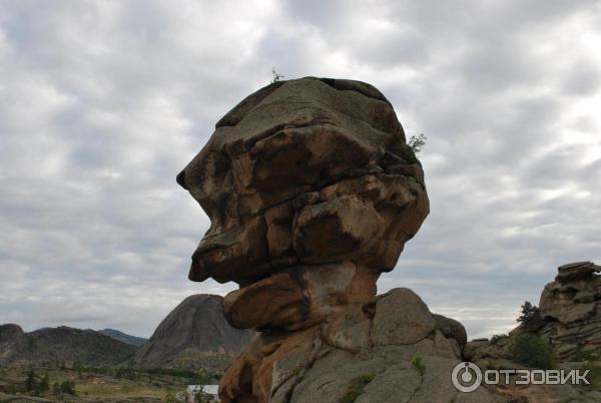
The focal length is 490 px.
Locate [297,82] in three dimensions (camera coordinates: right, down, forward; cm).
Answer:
(-12, -556, 2281)

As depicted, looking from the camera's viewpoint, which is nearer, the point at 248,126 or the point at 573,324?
the point at 248,126

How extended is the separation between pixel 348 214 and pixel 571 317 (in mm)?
48508

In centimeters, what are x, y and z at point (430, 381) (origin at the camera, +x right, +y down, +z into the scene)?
(362, 502, 1360)

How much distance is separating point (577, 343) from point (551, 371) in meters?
39.2

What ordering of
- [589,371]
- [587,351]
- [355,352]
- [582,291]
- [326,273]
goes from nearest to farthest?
1. [355,352]
2. [326,273]
3. [589,371]
4. [587,351]
5. [582,291]

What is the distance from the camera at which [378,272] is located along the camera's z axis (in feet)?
80.2

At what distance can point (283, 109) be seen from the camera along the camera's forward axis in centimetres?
2070

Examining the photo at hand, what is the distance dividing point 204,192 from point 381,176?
8593 millimetres

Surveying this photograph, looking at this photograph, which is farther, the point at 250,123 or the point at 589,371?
the point at 589,371

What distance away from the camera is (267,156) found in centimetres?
1978

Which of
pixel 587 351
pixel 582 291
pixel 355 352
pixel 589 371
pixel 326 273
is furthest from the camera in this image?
pixel 582 291

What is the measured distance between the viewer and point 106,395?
216ft

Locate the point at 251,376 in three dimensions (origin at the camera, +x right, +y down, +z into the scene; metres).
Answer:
(-2.33, 8.38, 23.34)

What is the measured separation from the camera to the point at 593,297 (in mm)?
57562

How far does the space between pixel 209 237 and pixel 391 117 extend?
10.7 meters

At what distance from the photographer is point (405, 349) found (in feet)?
57.2

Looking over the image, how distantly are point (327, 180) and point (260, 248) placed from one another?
4.35m

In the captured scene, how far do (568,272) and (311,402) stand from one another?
55028 mm

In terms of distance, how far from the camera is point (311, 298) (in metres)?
21.2

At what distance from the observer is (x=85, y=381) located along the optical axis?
3009 inches

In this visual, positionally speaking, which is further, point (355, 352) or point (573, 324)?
point (573, 324)

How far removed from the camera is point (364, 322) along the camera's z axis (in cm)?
1942
